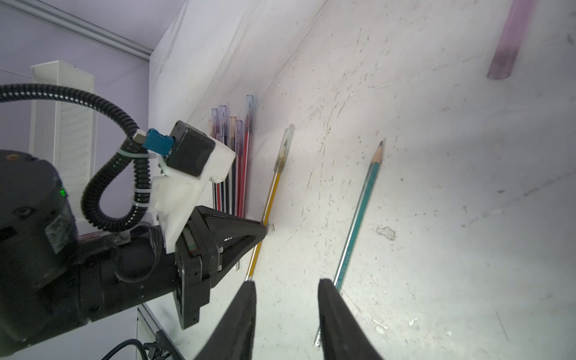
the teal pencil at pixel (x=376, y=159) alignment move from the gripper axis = 7.4 centimetres to the right and 2.6 centimetres up
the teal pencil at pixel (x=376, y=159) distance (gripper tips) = 11.9 centimetres
